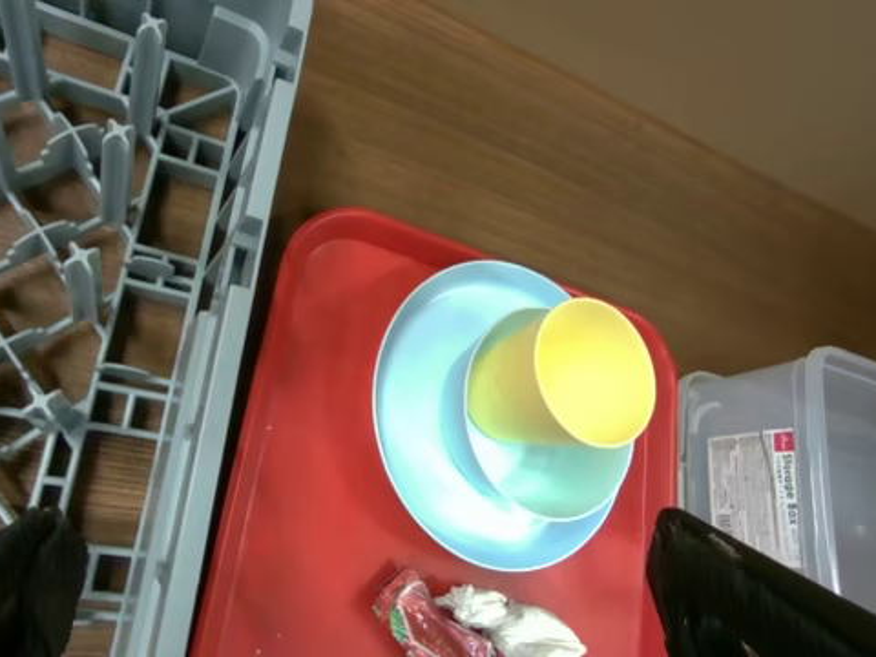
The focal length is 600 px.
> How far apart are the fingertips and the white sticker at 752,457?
37.4 centimetres
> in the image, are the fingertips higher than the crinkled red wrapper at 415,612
yes
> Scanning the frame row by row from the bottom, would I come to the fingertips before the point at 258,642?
no
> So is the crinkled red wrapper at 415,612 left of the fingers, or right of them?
right
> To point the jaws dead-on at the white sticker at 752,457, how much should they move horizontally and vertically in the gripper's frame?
right 24.5 centimetres / down 16.5 centimetres
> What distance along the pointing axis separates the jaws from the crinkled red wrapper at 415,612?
14.4 centimetres
